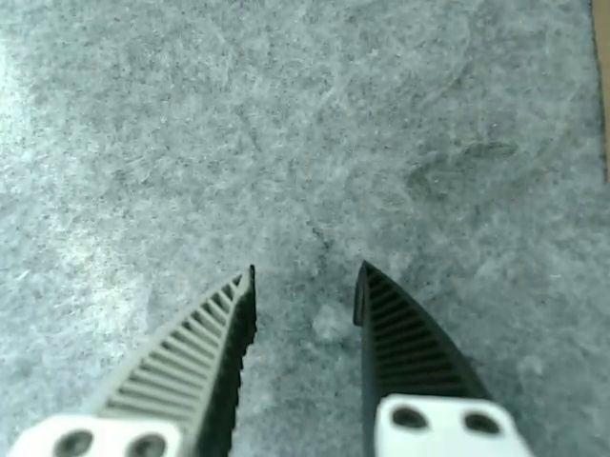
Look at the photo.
How far away does pixel column 343, row 91 sit from the point where this was shot (m)?

0.154

How much distance separates the camera from pixel column 44, row 311 (m)?

0.144

How far do you reckon pixel column 10, row 40 is from pixel column 216, row 161 (m)?

0.097

Is pixel column 10, row 40 less than 0.26 metres away from where the picture was taken?

Yes

